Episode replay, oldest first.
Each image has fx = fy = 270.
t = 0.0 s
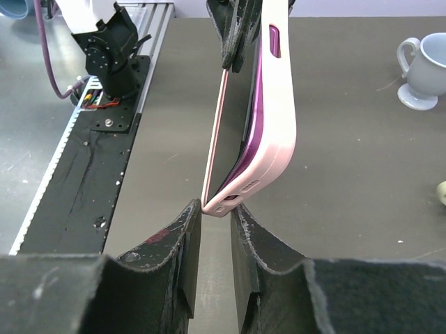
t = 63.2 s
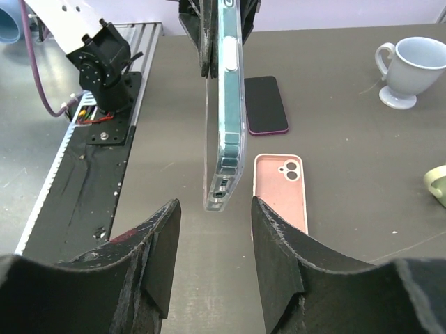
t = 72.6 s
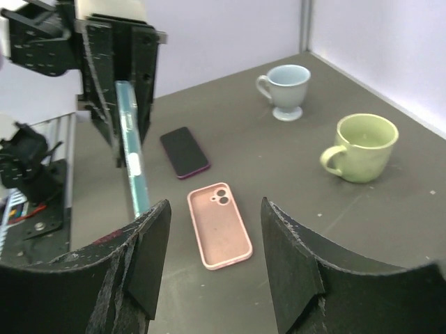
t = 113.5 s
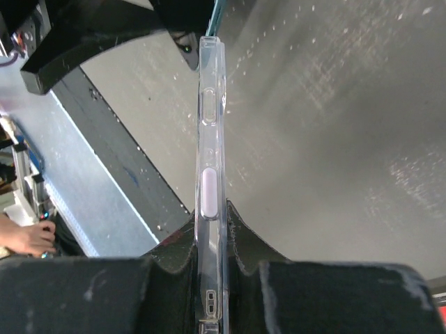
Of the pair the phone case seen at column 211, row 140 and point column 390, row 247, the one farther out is point column 390, row 247.
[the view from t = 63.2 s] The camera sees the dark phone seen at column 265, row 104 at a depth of 20.2 inches.
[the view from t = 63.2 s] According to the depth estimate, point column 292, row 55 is 23.8 inches from the camera.
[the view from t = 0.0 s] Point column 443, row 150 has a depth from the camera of 16.9 inches.
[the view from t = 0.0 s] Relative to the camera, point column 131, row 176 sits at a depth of 17.0 inches.
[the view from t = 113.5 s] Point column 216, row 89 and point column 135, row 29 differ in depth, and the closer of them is point column 216, row 89.
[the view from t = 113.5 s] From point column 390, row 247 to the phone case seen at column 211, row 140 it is 7.0 inches.
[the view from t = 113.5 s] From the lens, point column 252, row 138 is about 9.7 inches away.
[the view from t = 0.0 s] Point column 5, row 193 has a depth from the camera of 16.6 inches.
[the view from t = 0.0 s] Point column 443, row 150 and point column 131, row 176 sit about 19.6 inches from each other.
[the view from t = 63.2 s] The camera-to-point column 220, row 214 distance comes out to 15.8 inches.
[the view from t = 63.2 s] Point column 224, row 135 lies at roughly 4.0 inches from the camera.
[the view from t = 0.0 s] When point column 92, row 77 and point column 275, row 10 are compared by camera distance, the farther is point column 92, row 77.
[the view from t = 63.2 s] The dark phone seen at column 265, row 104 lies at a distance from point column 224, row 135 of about 17.0 inches.
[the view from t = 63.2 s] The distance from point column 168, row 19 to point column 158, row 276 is 29.6 inches.
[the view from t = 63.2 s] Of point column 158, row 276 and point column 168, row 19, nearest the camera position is point column 158, row 276.
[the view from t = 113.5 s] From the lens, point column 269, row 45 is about 8.0 inches away.
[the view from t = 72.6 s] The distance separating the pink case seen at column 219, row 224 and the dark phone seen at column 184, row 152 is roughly 7.7 inches.
